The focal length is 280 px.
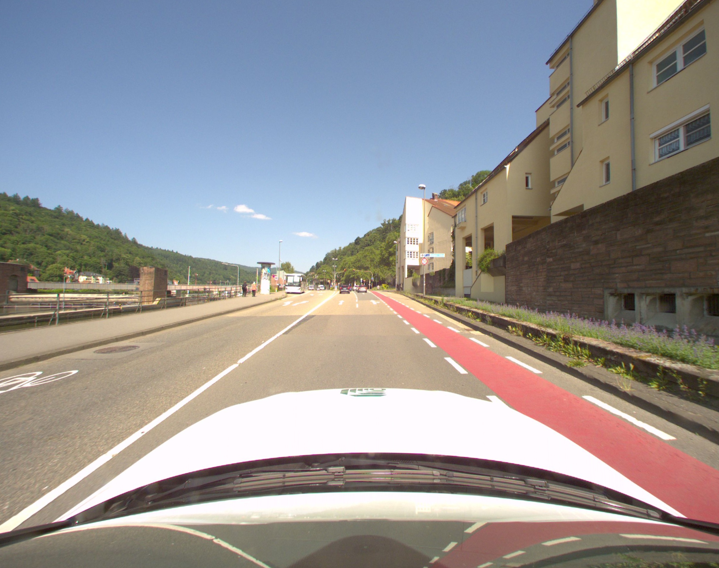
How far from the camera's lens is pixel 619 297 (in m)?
8.69

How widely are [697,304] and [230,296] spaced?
28.8 metres

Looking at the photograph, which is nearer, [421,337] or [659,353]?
[659,353]

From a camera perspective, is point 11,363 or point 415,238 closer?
point 11,363

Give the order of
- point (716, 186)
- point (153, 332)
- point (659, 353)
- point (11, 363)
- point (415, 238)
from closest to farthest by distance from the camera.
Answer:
point (659, 353) → point (11, 363) → point (716, 186) → point (153, 332) → point (415, 238)

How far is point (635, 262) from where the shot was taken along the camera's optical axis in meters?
7.91

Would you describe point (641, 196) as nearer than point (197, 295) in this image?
Yes

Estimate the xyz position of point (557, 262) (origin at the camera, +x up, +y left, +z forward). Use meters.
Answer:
(0.85, -7.96, 11.26)

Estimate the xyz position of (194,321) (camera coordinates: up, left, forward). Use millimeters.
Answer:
(-1597, 7163, 12167)

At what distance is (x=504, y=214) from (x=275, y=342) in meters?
18.7

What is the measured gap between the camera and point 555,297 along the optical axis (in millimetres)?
11402

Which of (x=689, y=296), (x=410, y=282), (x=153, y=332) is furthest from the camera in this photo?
(x=410, y=282)

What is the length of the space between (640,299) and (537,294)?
16.8ft

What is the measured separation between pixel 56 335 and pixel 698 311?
53.7 feet

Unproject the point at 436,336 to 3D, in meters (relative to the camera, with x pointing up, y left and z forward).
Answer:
(-1.47, -2.18, 7.90)

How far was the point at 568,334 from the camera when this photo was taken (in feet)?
17.8

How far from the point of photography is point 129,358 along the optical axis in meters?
6.02

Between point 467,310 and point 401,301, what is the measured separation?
11.5m

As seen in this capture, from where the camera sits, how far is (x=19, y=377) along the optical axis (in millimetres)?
4986

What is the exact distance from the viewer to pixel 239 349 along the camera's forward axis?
666cm

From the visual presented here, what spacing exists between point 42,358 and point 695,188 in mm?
14954

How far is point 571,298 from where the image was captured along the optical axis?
412 inches

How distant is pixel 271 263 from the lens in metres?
38.4
